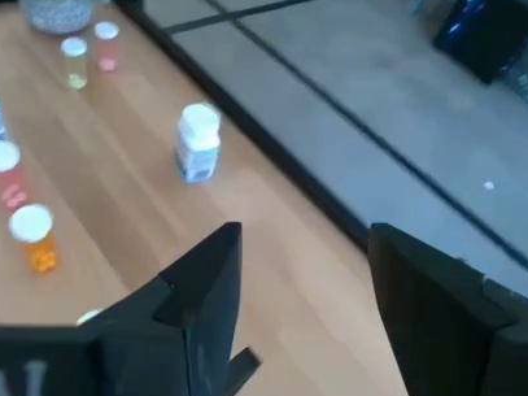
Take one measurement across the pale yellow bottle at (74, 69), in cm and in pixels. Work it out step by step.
Real span ~ 6.4 cm
Endpoints: (74, 38), (74, 87)
Apparent span = 87 - 38 = 49 px
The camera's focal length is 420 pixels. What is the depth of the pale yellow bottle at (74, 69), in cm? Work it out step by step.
Distance from the camera = focal length * real span / apparent span = 420 * 6.4 / 49 = 54.9 cm
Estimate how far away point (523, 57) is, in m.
3.062
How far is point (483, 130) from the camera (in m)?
2.313
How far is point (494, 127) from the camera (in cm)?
236.2
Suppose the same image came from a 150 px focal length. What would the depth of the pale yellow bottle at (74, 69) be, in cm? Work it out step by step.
Distance from the camera = focal length * real span / apparent span = 150 * 6.4 / 49 = 19.6 cm
